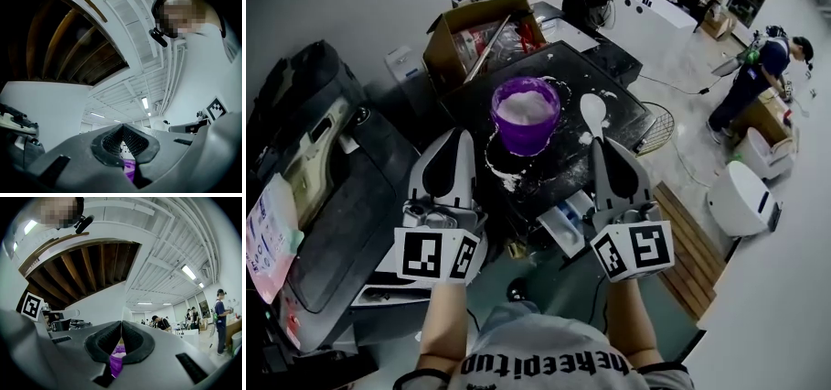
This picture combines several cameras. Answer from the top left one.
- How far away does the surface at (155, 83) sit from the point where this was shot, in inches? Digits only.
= 75
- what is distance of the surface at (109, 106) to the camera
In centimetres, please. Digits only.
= 314
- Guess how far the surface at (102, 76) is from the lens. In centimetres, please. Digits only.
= 152
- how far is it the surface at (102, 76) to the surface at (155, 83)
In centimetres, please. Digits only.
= 184
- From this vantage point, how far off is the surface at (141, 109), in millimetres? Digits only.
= 3754
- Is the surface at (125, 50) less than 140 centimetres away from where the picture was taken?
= Yes.
